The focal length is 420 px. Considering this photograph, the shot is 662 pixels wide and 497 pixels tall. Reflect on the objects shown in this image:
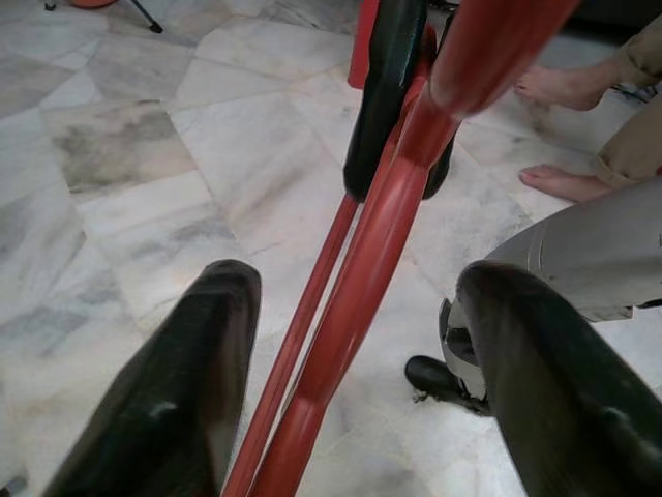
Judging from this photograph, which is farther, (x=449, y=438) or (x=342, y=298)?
(x=449, y=438)

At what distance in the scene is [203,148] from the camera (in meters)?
1.126

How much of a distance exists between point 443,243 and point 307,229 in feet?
1.053

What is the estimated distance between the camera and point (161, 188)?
1.070 metres

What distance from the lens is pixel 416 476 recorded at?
76.2 centimetres

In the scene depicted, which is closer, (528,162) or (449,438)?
(449,438)

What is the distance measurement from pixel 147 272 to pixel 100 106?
57.5 cm

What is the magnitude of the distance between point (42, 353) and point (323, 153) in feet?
2.572

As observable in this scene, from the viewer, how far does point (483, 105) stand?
0.240 ft

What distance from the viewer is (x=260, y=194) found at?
1.056 metres

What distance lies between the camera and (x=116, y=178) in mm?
1088

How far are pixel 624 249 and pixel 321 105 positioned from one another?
3.415ft

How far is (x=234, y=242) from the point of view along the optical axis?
3.270ft

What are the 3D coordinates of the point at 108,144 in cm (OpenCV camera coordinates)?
(-62.1, -27.8, 114.0)

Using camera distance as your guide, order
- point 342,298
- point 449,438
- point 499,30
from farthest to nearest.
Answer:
point 449,438
point 342,298
point 499,30

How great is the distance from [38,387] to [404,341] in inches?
29.79

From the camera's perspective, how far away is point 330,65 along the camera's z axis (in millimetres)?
1264

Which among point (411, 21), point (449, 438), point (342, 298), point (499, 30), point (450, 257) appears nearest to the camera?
point (499, 30)

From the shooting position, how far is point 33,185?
108.4 centimetres

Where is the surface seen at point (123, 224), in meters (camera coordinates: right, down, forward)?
(-0.521, -0.056, 1.026)

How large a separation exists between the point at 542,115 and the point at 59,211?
4.304 feet

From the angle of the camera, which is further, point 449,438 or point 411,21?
point 449,438

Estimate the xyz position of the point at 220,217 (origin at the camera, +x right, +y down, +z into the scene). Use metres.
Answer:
(-0.283, -0.071, 1.029)
